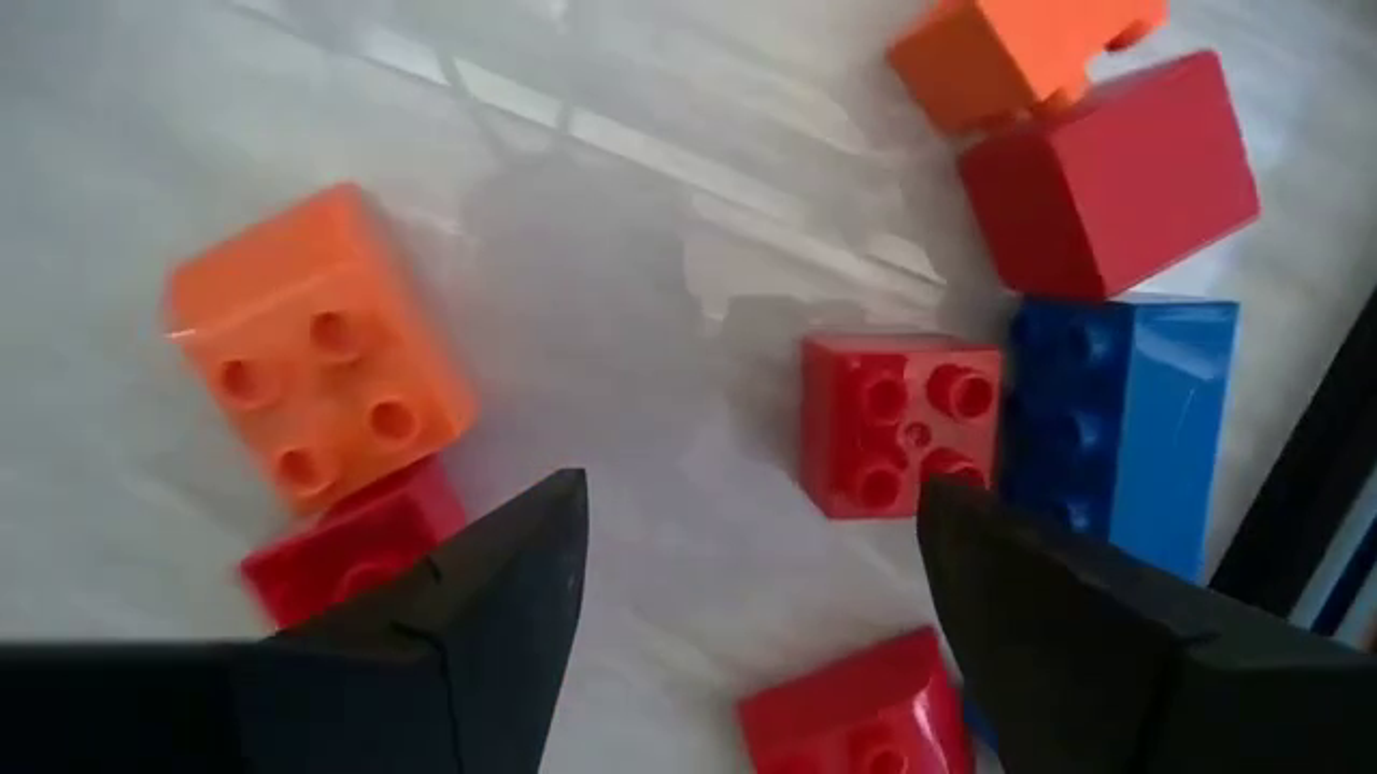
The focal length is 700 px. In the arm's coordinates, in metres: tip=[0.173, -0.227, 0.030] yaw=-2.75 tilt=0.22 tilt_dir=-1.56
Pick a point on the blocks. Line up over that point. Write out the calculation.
Blocks: at (319, 336)
Where the gripper would land: (725, 449)
Offset right in the image ~ -0.068 m
Offset up in the image ~ 0.026 m
Image right, in the arm's axes = (cos(yaw), sin(yaw)) = (cos(-2.75), sin(-2.75)) = (-0.924, -0.382)
Image up, in the arm's axes = (-sin(yaw), cos(yaw)) = (0.382, -0.924)
Move = offset right * image right + offset up * image up = -0.068 * (-0.924, -0.382) + 0.026 * (0.382, -0.924) = (0.073, 0.002) m
New position = tip + move = (0.173, -0.227) + (0.073, 0.002) = (0.246, -0.225) m
Distance to move = sqrt(0.073**2 + 0.002**2) = 0.073 m
Lined up before the move (within 0.02 m)? 0.073 >= 0.02, so no
